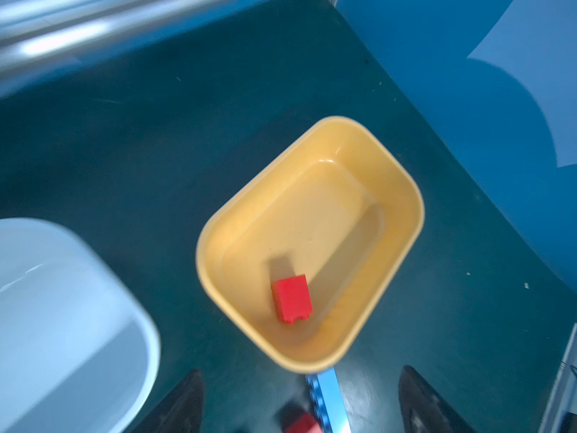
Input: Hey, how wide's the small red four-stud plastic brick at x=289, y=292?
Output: 3.6 centimeters
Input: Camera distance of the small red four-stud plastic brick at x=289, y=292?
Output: The small red four-stud plastic brick at x=289, y=292 sits about 24.5 centimeters away.
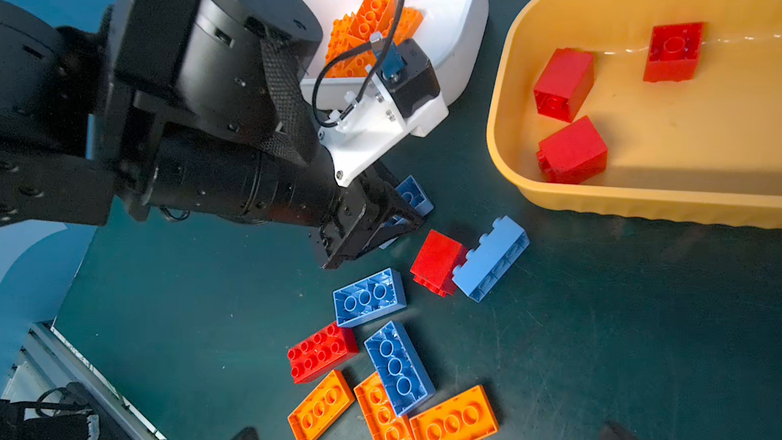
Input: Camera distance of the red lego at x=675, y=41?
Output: The red lego at x=675, y=41 sits about 26.0 centimeters away.
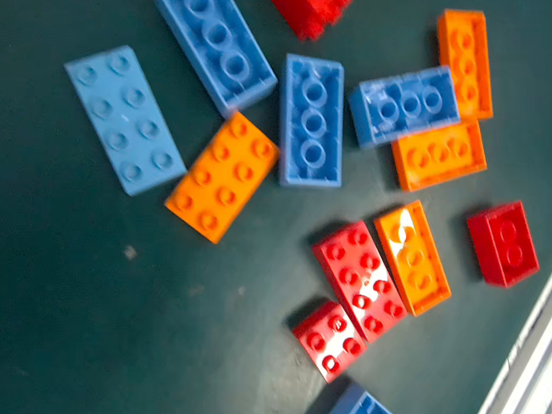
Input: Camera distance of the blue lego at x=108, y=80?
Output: The blue lego at x=108, y=80 sits about 17.8 centimeters away.
